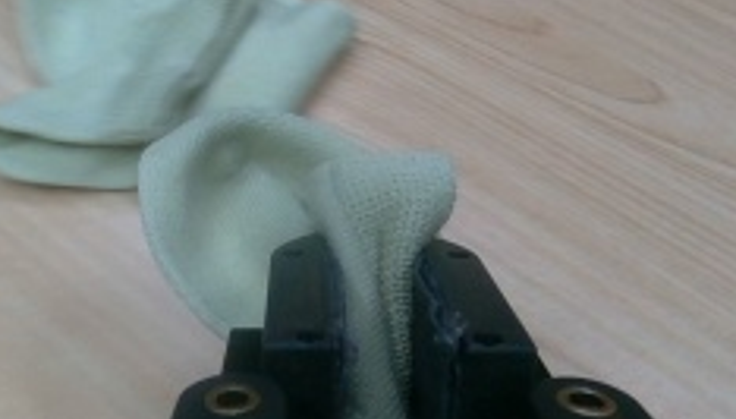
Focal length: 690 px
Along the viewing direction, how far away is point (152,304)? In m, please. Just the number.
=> 0.164
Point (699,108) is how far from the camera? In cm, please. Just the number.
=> 22.5
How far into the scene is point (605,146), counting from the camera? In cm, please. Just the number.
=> 21.1
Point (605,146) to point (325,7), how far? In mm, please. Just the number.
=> 92
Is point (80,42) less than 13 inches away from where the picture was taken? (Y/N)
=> Y
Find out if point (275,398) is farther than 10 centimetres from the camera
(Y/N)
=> N
